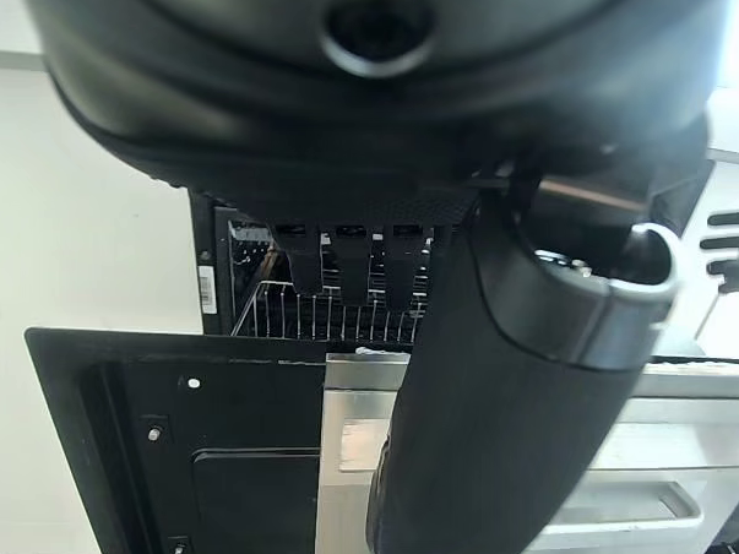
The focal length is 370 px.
pixel (53, 26) distance from viewpoint ... 0.047 m.
3D distance between pixel (506, 365) and pixel (53, 26) ... 0.078 m.
straight-line distance pixel (694, 123) to pixel (450, 204) ... 0.038 m.
